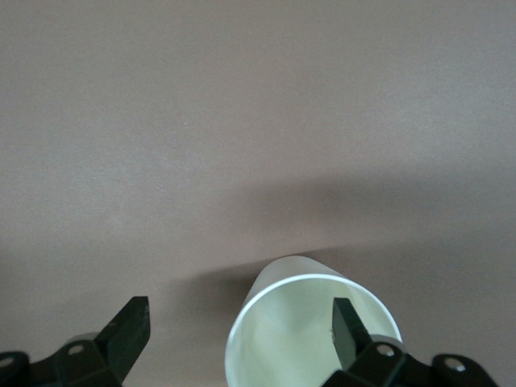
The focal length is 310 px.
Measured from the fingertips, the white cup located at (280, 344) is 5.2 cm away.
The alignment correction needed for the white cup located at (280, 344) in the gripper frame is 2.3 cm right and 3.5 cm down.
